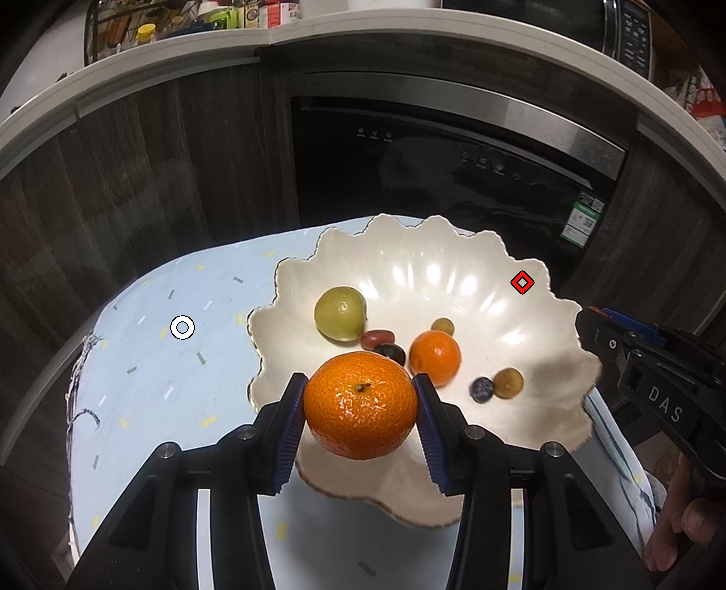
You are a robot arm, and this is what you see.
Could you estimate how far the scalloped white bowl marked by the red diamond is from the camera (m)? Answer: 0.251 metres
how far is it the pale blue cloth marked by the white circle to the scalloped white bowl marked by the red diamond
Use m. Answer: 0.370 metres
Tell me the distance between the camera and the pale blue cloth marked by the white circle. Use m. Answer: 0.266 metres
